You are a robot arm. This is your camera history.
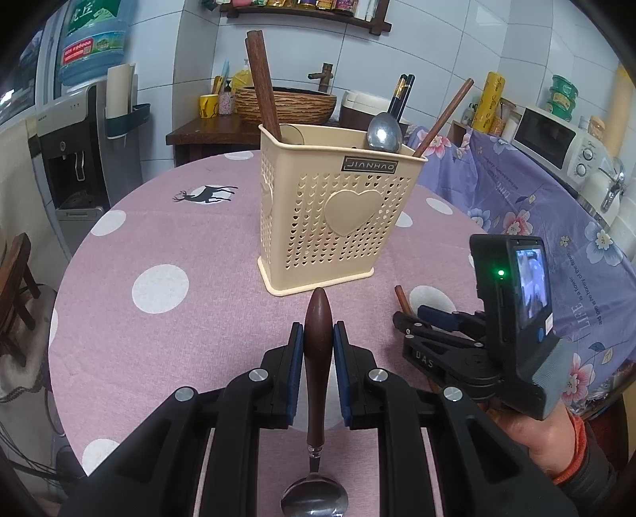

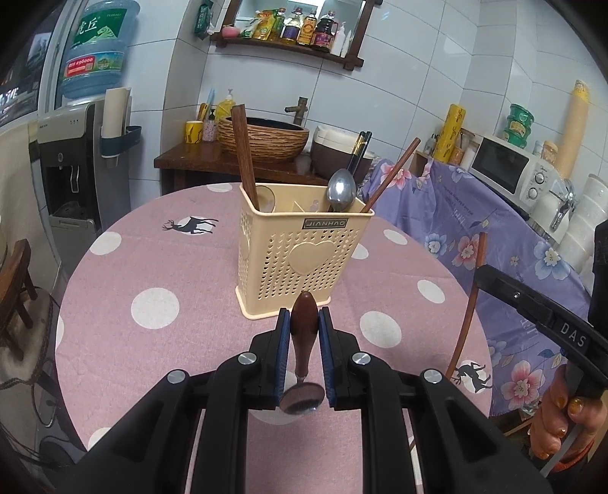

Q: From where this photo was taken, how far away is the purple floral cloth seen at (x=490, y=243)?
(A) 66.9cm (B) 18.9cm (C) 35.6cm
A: (A)
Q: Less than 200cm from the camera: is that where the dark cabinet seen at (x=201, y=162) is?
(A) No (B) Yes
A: (B)
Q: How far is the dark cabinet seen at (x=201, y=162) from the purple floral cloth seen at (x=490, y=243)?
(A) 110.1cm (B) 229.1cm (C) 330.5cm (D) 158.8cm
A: (A)
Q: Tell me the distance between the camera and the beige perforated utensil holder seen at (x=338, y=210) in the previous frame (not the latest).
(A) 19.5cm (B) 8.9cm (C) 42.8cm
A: (A)
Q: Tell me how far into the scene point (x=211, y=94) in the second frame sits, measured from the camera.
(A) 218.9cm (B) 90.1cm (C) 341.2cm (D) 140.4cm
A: (B)
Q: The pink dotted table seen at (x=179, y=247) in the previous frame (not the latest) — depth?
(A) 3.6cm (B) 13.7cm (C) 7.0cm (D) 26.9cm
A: (D)
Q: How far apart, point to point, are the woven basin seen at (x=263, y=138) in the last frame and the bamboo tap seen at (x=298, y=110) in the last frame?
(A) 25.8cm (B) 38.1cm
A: (B)
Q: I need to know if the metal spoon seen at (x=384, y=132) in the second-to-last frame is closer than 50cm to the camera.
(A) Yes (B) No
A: (A)
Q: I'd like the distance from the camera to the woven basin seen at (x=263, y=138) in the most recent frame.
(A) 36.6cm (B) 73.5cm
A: (B)
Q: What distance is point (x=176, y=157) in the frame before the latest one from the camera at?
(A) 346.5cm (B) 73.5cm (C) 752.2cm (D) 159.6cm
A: (B)
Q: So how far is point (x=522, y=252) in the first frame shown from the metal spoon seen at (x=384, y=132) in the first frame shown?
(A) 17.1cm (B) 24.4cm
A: (A)
